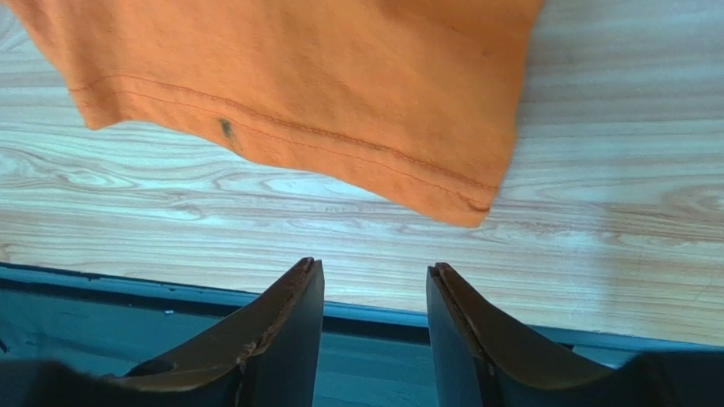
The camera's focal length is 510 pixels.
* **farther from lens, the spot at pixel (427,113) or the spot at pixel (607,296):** spot at pixel (607,296)
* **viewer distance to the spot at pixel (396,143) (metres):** 0.179
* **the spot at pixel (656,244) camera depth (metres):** 0.177
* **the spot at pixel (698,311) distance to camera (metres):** 0.191
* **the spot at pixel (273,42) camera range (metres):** 0.168
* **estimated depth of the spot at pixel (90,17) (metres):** 0.180
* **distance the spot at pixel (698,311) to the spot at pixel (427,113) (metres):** 0.131
